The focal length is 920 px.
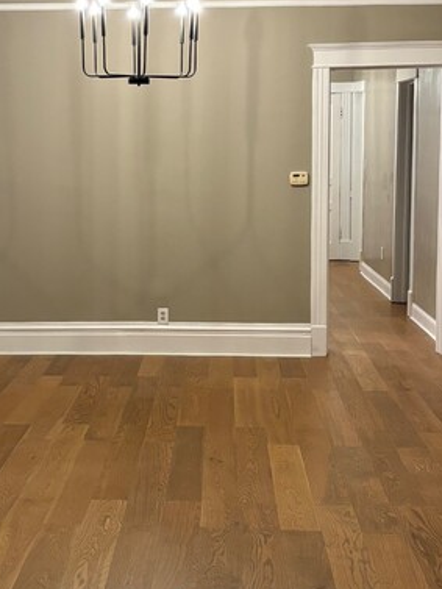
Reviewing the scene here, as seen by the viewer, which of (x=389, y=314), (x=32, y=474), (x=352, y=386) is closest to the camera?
(x=32, y=474)

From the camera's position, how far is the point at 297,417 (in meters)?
5.13

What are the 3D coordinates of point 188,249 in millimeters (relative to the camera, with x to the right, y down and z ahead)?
(-235, -317, 6442)

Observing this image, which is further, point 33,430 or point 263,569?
point 33,430

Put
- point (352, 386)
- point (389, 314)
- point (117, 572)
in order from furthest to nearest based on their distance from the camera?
point (389, 314) > point (352, 386) > point (117, 572)

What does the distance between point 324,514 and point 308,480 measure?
40cm

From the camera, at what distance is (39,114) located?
631cm

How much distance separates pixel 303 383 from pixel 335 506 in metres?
1.99

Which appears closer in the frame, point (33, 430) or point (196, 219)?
point (33, 430)

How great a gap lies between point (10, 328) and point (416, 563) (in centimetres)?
394

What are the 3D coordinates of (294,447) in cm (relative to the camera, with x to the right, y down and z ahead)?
(36, 77, 463)

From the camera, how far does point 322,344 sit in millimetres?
6516

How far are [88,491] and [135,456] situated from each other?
476 millimetres

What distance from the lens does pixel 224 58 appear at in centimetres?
622

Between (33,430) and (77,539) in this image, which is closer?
(77,539)

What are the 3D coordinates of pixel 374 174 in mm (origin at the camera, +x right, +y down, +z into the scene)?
(1591, -1258, 9743)

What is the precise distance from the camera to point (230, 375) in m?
6.03

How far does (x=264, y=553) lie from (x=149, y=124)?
365 centimetres

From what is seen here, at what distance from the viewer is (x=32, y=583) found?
3190mm

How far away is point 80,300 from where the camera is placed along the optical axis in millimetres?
6523

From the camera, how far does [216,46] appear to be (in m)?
6.20

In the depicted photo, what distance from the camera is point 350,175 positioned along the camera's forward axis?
11.6m

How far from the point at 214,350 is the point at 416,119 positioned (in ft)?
8.74
